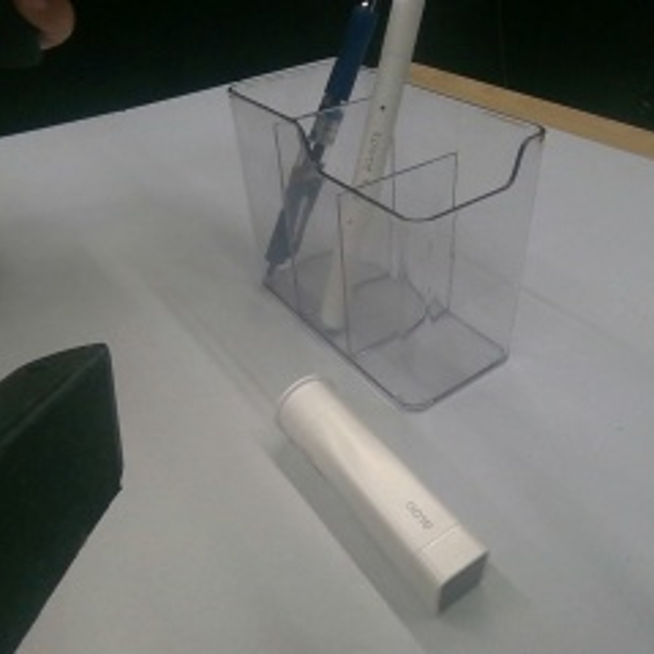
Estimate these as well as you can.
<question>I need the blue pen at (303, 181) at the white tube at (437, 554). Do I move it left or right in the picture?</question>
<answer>right</answer>
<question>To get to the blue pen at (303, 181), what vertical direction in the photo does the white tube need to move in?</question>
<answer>up</answer>
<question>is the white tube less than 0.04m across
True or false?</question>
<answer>True</answer>
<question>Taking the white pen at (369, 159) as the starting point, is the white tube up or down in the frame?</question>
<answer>down</answer>
